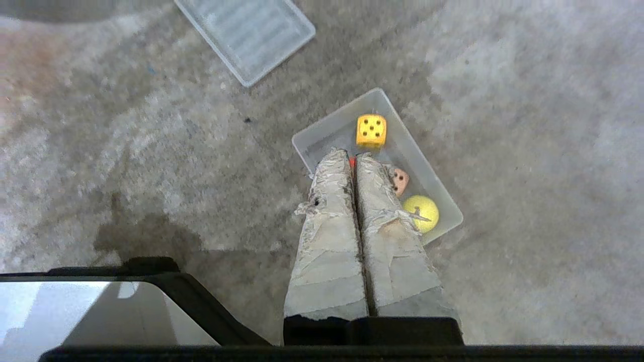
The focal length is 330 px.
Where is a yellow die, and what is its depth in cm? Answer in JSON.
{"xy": [371, 130], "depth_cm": 57.4}
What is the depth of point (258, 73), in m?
0.66
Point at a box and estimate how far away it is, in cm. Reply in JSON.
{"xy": [327, 144], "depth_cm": 62.9}
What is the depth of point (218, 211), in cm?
62.7
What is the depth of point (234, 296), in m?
0.61
